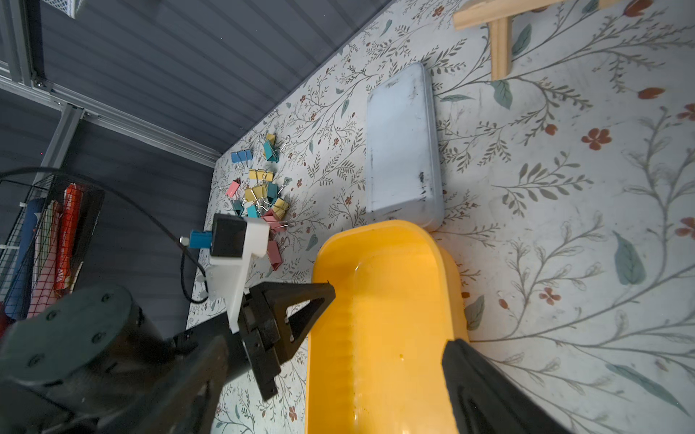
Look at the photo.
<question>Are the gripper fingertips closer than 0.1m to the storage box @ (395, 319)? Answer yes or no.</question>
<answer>No.</answer>
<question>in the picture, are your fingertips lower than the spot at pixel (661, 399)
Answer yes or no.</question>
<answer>No.</answer>
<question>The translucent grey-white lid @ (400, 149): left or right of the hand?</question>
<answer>Right.</answer>
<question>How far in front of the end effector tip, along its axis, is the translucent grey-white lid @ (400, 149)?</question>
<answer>229mm.</answer>
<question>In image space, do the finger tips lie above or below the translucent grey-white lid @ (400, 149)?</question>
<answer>Below.</answer>
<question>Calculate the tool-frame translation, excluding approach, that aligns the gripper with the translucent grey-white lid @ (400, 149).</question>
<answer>73mm to the right / 21mm up.</answer>
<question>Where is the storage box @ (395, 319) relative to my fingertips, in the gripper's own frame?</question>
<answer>64mm to the right / 133mm down / 131mm forward.</answer>
